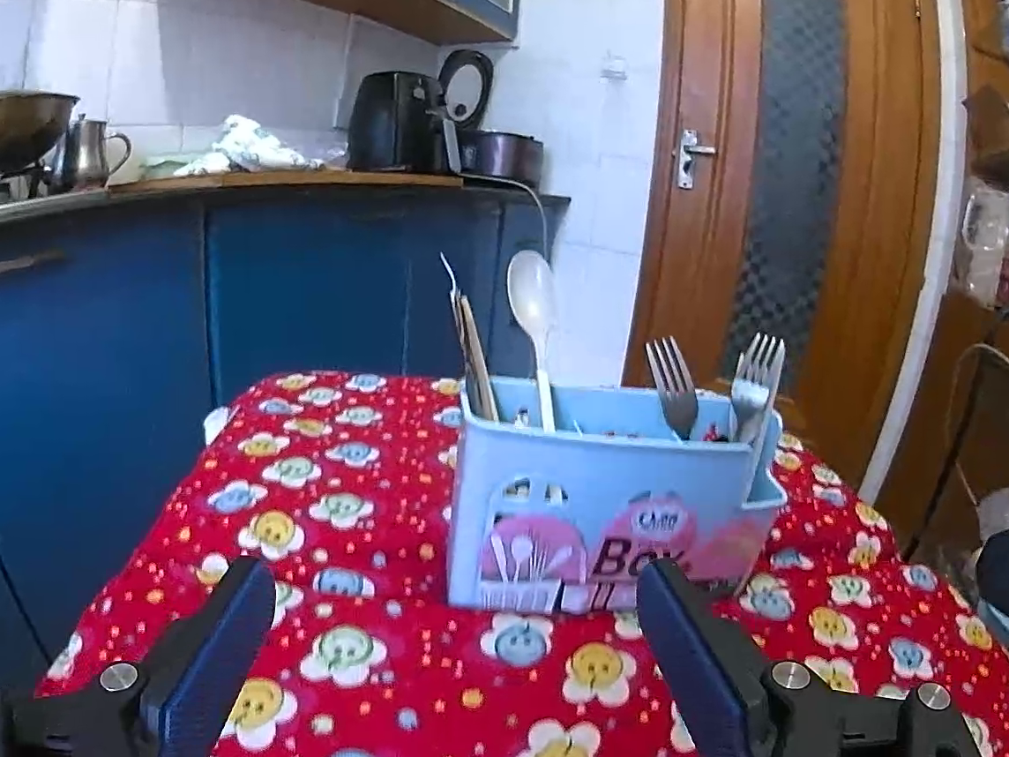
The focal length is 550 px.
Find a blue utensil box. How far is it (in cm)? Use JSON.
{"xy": [563, 515], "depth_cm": 25.5}
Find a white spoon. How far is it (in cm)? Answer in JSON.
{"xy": [528, 273], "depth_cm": 31.0}
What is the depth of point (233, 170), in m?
0.736
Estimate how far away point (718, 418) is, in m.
0.305
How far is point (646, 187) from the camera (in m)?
1.450
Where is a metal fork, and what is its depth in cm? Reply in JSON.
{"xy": [666, 360], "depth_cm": 29.9}
